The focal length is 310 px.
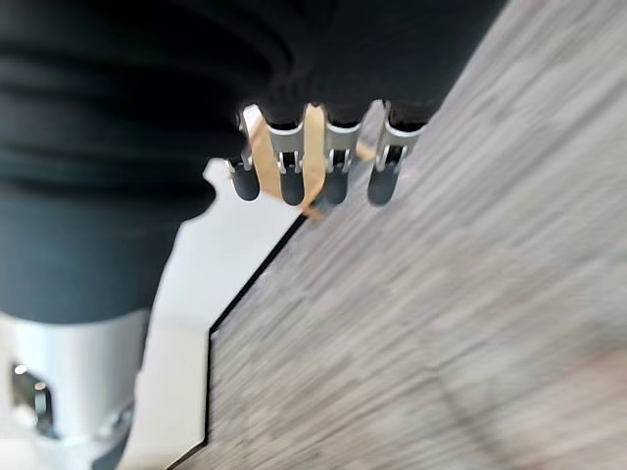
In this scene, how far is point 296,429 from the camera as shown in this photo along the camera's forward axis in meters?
0.958

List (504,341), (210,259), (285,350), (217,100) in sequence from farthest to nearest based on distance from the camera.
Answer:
(210,259)
(285,350)
(504,341)
(217,100)

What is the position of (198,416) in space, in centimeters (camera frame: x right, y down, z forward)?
(-47.2, 78.6, 145.5)

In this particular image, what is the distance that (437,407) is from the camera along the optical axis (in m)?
0.625

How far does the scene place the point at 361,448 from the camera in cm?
73.8

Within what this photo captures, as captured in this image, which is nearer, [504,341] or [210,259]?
[504,341]

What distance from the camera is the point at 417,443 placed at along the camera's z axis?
2.081ft

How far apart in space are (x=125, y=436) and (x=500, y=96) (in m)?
0.933

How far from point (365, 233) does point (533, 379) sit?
568 mm

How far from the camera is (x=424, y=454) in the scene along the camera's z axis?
615 millimetres

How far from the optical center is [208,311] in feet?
5.412

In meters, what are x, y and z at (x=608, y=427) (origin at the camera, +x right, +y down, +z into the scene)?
(0.438, 0.249, 0.419)

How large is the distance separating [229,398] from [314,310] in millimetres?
671

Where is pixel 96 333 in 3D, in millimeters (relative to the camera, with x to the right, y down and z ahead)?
(-41, 17, 63)

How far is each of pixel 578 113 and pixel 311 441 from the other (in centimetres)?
100.6

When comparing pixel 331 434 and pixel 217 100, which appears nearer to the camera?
pixel 217 100

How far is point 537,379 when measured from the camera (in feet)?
1.668

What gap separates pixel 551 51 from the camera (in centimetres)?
65.3

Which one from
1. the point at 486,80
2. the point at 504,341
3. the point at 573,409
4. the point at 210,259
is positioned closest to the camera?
the point at 573,409

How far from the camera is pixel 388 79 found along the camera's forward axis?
6.4 centimetres

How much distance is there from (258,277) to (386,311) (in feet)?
2.753

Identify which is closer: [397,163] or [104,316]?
[104,316]

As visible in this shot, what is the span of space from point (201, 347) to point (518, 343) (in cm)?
151.3
